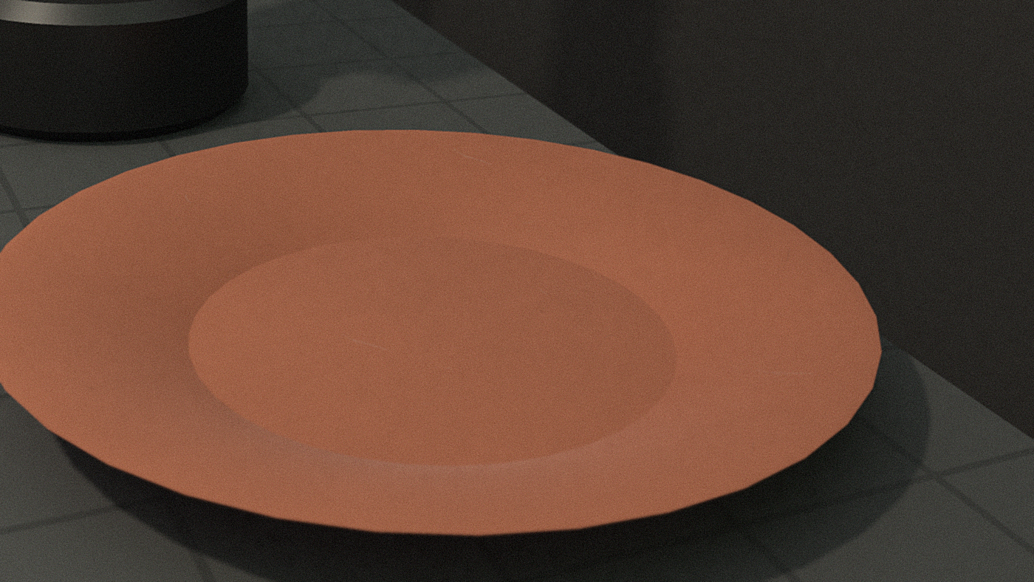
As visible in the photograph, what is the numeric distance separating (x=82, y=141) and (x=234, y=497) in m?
0.188

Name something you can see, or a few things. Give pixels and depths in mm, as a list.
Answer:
- plate (431,331): 290 mm

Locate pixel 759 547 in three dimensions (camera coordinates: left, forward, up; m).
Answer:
(-0.038, 0.240, -0.040)

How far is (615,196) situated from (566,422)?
0.283ft

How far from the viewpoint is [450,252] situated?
0.323 meters

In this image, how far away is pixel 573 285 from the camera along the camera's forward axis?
312 mm

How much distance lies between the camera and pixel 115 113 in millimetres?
373

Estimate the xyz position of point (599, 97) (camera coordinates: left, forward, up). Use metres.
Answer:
(-0.031, 0.577, 0.074)

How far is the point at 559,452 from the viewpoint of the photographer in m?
0.254

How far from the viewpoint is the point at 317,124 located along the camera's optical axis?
1.314 feet

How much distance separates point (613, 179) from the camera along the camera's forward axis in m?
0.341

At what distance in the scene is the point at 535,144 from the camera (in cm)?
35.3

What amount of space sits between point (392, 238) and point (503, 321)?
1.73 inches

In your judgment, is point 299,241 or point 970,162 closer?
point 299,241

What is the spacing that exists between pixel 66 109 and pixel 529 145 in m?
0.114

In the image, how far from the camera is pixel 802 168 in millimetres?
471

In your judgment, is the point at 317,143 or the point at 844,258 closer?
the point at 317,143

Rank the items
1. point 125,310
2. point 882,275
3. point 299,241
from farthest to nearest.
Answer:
1. point 882,275
2. point 299,241
3. point 125,310
